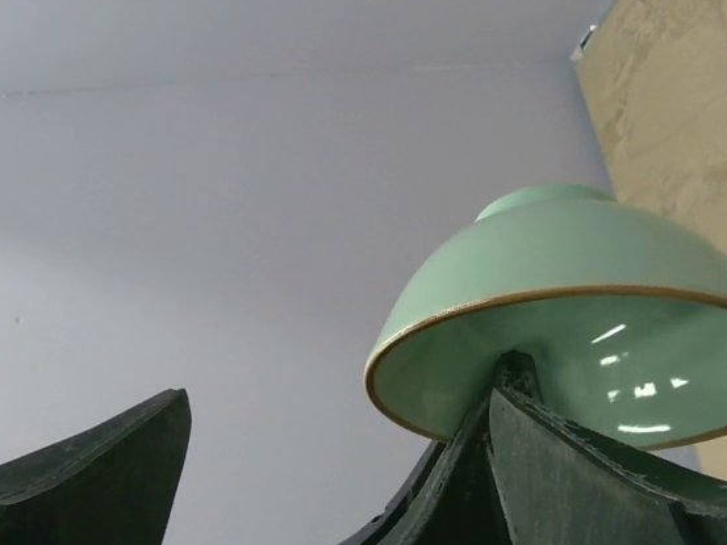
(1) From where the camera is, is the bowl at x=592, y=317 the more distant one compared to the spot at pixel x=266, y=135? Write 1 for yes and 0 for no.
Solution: 0
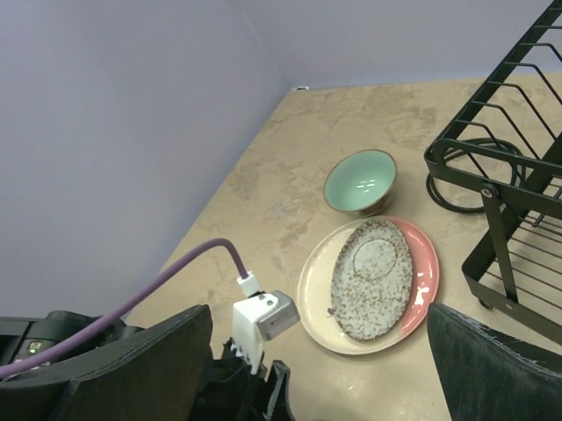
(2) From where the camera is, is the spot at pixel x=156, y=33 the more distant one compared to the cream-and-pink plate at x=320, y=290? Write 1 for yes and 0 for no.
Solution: 1
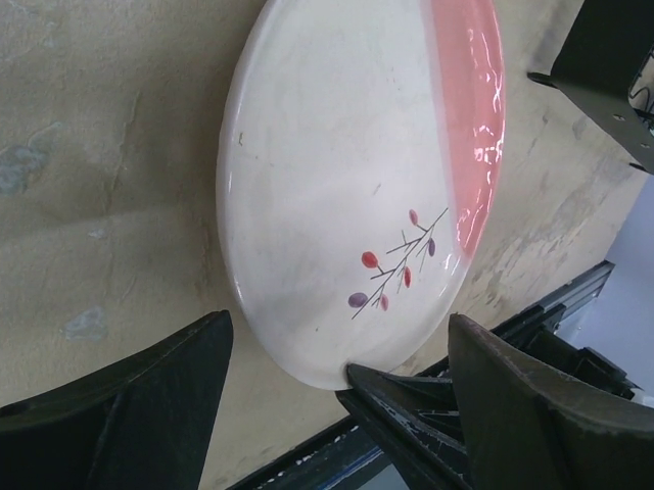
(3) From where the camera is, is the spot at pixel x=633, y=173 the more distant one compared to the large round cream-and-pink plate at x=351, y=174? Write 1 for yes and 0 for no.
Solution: 1
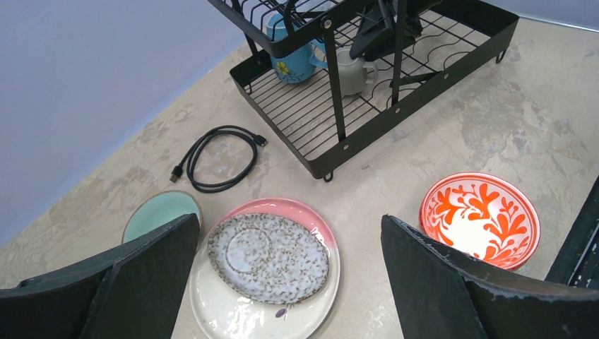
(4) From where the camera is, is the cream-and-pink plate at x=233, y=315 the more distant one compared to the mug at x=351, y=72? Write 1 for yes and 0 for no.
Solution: 0
